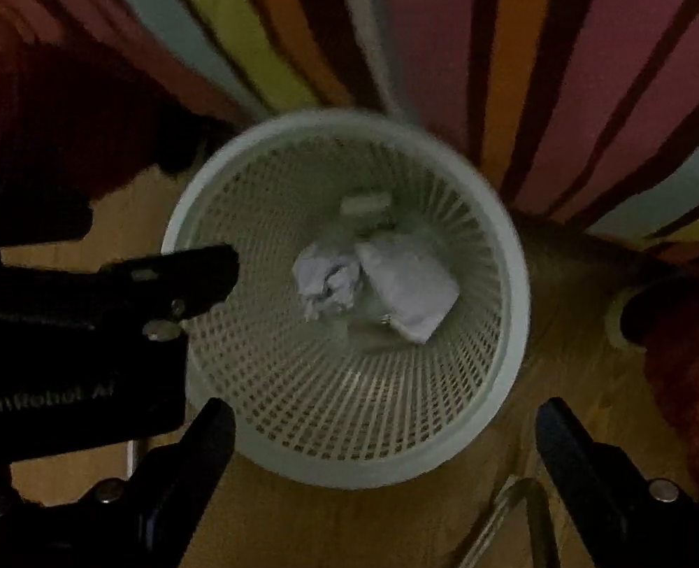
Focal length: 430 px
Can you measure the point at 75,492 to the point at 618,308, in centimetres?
84.0
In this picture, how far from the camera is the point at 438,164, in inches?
9.4
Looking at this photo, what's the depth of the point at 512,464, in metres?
0.448
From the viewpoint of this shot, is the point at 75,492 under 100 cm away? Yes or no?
Yes
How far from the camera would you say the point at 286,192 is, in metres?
0.327
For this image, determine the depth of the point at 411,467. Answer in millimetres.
260
